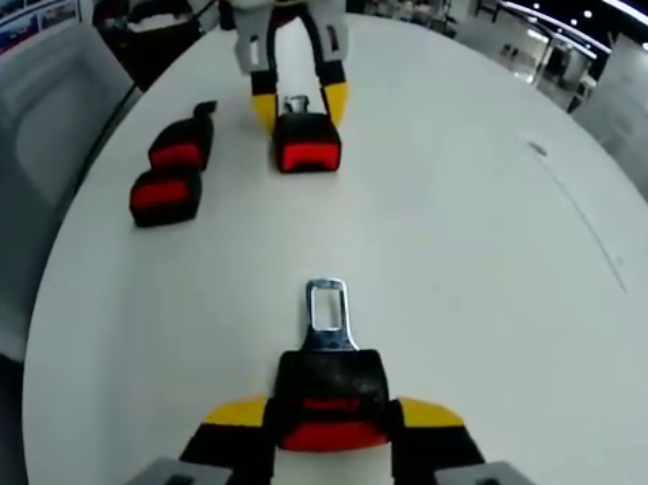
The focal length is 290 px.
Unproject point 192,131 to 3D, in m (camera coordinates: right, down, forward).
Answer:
(-0.109, -0.096, 0.211)

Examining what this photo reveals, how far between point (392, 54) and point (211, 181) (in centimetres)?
58.6

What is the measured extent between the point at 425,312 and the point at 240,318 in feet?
0.352

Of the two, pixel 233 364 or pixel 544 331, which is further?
pixel 544 331

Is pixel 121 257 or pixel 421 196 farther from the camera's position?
pixel 421 196

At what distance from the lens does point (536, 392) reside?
0.127 m

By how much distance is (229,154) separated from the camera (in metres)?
0.241

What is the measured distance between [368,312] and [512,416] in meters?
0.113

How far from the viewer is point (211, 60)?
464 mm

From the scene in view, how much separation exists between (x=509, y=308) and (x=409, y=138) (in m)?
0.200

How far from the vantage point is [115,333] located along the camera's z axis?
0.133 metres

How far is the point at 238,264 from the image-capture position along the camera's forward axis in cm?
17.0

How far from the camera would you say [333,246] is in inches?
7.23

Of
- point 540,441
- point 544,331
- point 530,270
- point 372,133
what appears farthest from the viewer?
point 372,133

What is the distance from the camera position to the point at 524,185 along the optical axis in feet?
0.871

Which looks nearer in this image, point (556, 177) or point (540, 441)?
point (540, 441)

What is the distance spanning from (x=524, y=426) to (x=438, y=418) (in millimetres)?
103

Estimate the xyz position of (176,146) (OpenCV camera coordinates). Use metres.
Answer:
(-0.115, -0.079, 0.197)

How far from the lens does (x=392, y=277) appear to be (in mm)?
173

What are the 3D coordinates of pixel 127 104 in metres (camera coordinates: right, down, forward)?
(-0.302, -0.228, 0.333)

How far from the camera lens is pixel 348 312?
0.508ft

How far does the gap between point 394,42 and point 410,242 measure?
807mm

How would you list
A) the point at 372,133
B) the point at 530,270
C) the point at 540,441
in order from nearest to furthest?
the point at 540,441 < the point at 530,270 < the point at 372,133
